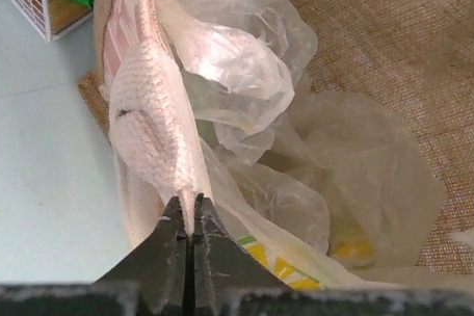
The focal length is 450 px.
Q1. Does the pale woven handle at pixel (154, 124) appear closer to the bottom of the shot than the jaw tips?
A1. No.

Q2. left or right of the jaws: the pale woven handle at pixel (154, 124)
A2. Left.

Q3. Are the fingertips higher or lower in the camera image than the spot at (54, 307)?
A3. Higher.

